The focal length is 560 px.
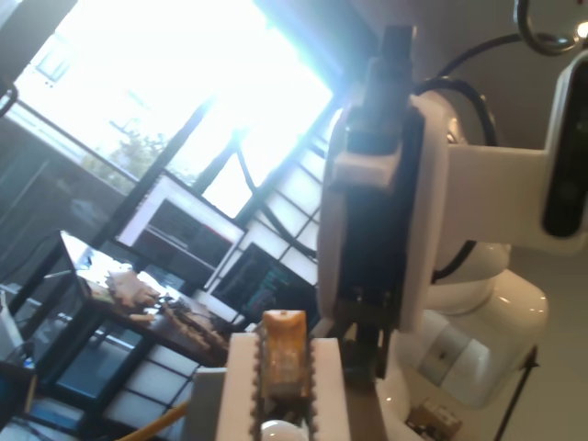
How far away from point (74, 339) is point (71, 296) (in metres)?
0.386

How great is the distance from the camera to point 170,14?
2763mm

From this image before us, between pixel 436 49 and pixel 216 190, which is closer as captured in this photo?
pixel 436 49

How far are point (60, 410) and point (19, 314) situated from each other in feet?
1.918

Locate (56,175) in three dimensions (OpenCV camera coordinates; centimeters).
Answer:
(-115.1, -23.5, 272.3)

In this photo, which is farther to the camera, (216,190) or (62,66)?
(216,190)

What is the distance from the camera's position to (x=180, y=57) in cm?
282.1

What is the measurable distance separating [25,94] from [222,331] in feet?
4.632

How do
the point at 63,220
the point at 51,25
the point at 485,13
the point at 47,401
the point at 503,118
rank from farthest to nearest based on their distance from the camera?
the point at 503,118 > the point at 63,220 > the point at 47,401 > the point at 485,13 > the point at 51,25

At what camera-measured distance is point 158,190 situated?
2.486 meters

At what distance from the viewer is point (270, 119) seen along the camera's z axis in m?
3.083

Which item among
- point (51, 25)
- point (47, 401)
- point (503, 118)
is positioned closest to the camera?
point (51, 25)

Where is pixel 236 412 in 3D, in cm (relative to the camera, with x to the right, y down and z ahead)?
(-1.1, 3.5, 10.5)

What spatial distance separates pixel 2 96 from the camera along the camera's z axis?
6.611 ft

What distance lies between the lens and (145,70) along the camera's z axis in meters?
2.770

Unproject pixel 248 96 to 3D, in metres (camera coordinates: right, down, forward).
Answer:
(-0.250, -0.684, 3.004)

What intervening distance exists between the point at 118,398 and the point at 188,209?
1.011 m

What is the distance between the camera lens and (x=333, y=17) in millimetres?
2813

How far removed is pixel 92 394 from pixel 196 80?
5.352 ft

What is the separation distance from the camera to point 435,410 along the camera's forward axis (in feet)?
8.001

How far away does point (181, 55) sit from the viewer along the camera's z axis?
9.255 ft

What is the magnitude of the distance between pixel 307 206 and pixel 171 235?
100.1cm

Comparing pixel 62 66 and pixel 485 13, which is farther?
pixel 62 66
